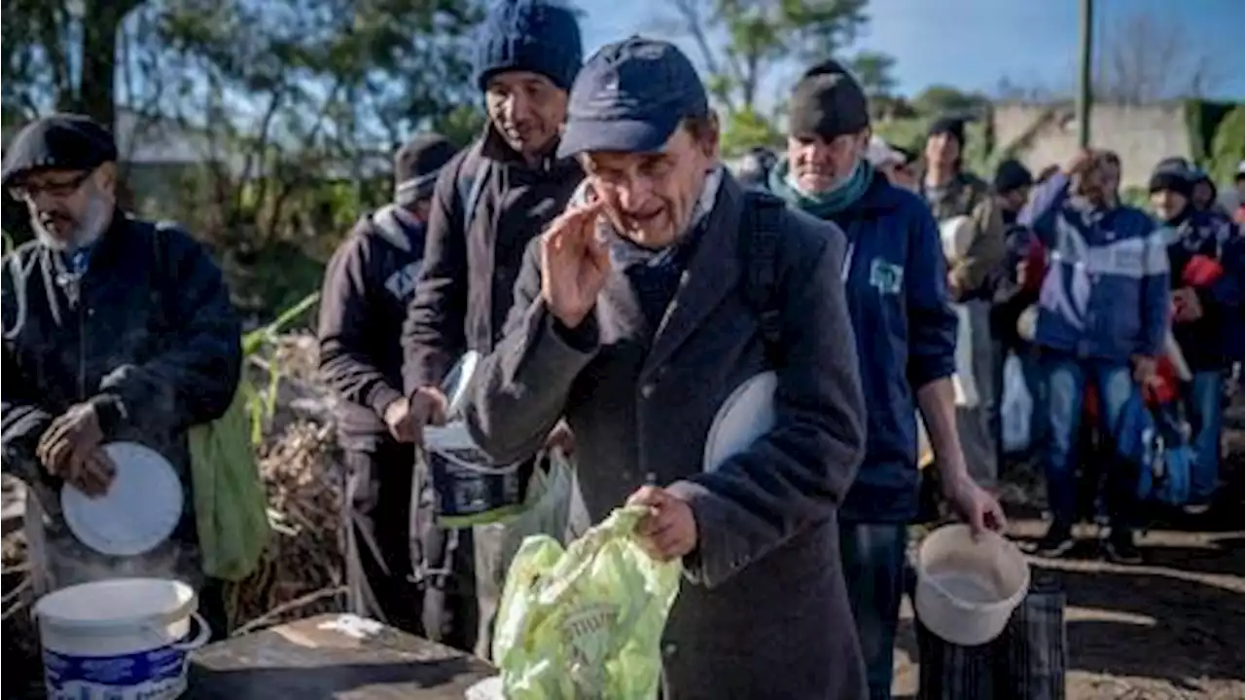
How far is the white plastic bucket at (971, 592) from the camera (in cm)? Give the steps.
Endpoints: (968, 525), (968, 646)
Physical size: about 29.1 cm
Size in the image = 646 - 525 = 121 px
Focal length: about 1400 px
Distance from the camera = focal length * physical size / size in the image = 1400 * 29.1 / 121 = 336.7 cm
